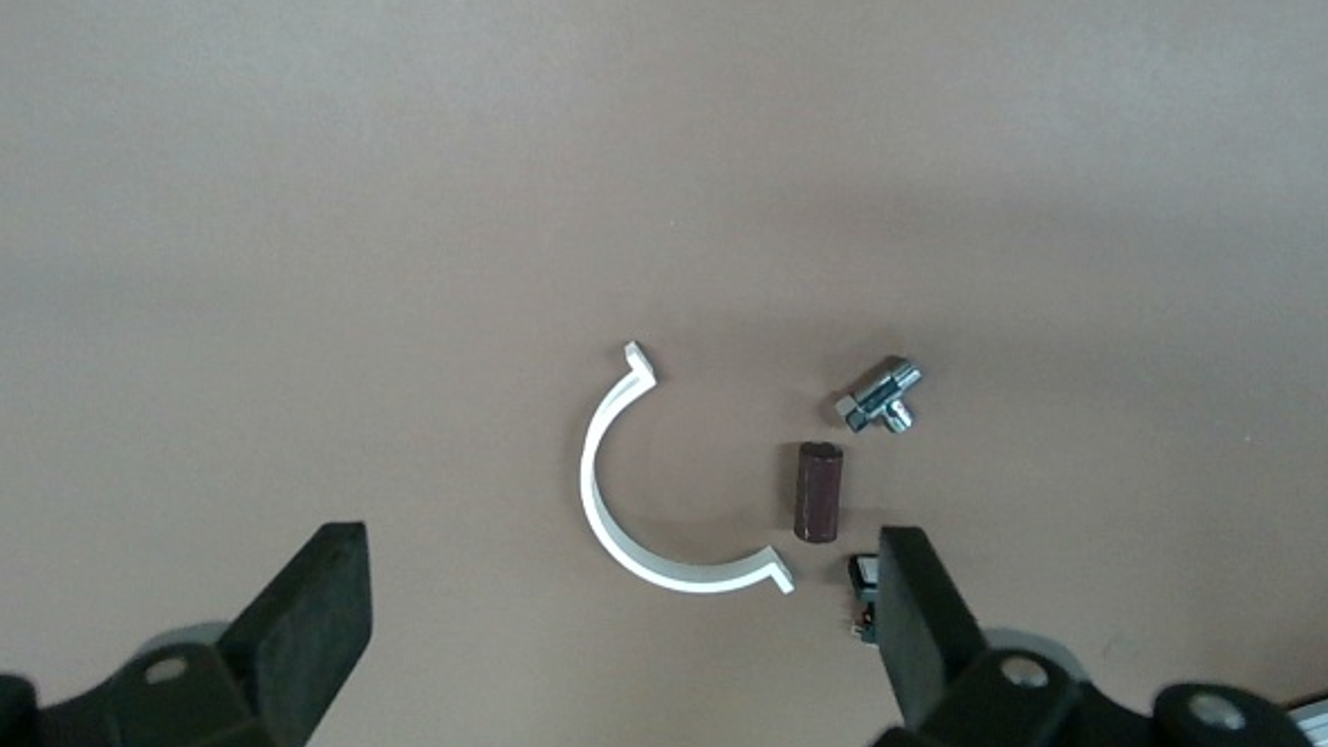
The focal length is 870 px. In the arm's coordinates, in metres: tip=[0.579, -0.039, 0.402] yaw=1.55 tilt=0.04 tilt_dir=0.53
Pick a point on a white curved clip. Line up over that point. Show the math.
White curved clip: pixel (606, 532)
Where the gripper would land: (648, 266)
Error right in the image ≈ -0.032 m
Error up in the image ≈ -0.175 m
Image right, in the arm's axes = (cos(yaw), sin(yaw)) = (cos(1.55), sin(1.55)) = (0.021, 1.000)
Image up, in the arm's axes = (-sin(yaw), cos(yaw)) = (-1.000, 0.021)
Move = error right × image right + error up × image up = -0.032 × (0.021, 1.000) + (-0.175) × (-1.000, 0.021) = (0.174, -0.036) m
Target = tip + move = (0.579, -0.039) + (0.174, -0.036) = (0.753, -0.075) m
Distance to move = √(0.174² + (-0.036)²) = 0.178 m
Already lined up (within 0.02 m)? 0.178 ≥ 0.02, so no
